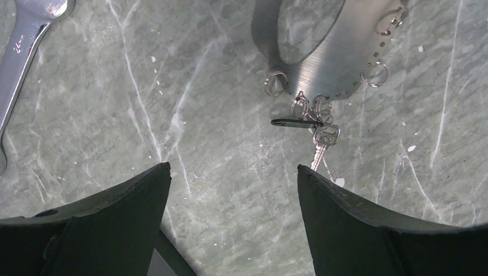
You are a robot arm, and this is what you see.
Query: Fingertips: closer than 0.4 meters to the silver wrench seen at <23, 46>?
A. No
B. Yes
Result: B. Yes
